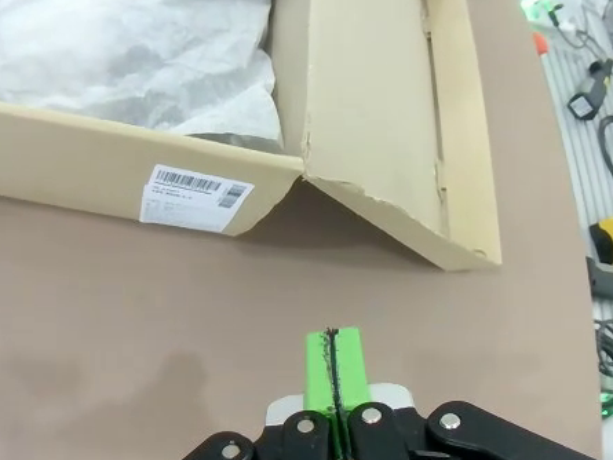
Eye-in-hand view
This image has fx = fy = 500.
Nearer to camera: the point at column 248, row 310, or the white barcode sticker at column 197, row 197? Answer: The white barcode sticker at column 197, row 197.
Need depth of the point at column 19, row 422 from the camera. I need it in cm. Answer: 24.4 centimetres.
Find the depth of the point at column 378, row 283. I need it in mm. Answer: 368 millimetres.
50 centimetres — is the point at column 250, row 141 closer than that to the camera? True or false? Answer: True.
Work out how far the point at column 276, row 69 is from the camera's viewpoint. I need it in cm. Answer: 29.4 centimetres.
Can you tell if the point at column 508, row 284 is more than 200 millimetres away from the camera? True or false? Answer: True.
